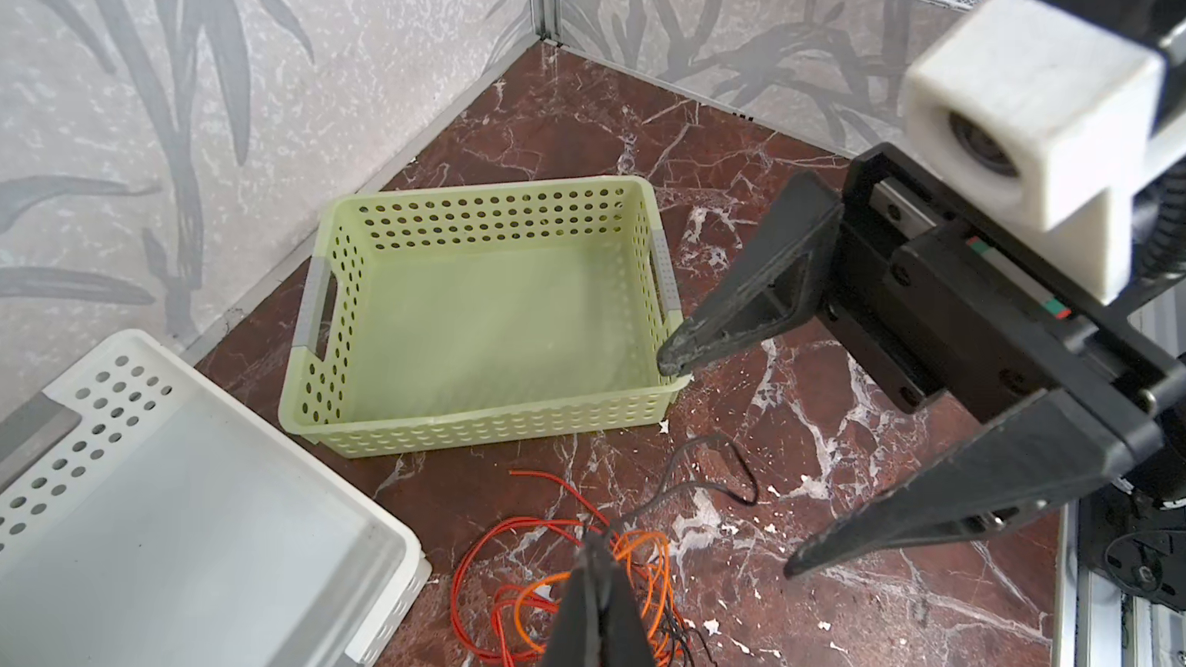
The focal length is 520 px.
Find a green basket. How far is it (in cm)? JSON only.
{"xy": [504, 415], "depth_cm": 36.7}
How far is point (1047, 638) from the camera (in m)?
0.374
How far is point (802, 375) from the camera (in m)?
0.479
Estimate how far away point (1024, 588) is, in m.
0.391
